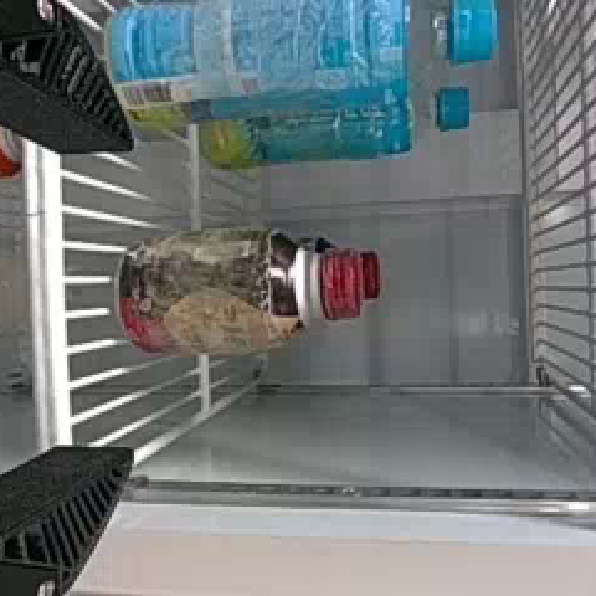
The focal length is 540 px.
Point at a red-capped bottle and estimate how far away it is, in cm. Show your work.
Position in the image: (222, 291)
Opposite edges: (248, 229), (248, 351)
Size in pixels = 351 - 229 = 122 px
True size ≈ 6.5 cm
Distance from the camera = focal length * true size / size in pixels = 540 * 6.5 / 122 = 28.8 cm
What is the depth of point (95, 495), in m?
0.144
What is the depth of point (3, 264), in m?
0.463
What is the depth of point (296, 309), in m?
0.282
